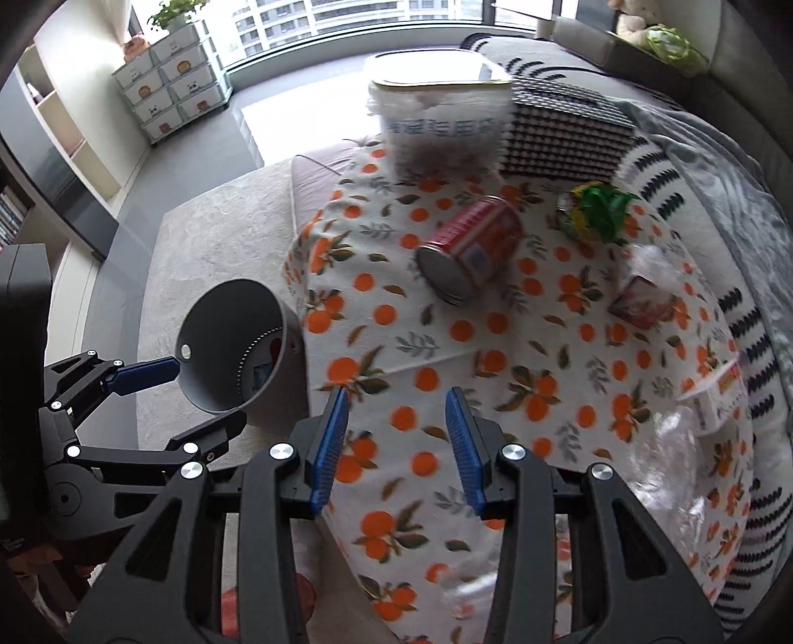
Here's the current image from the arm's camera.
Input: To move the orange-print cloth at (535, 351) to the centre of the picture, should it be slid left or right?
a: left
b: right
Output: a: left
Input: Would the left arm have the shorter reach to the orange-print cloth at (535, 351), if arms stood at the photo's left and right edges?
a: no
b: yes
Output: a: no
